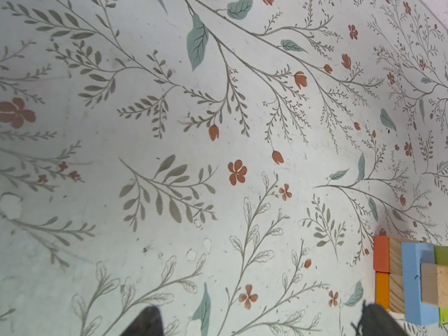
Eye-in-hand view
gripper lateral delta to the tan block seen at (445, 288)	Right 15 cm.
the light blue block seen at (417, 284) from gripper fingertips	21 cm.
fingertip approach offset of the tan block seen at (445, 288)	11 cm.
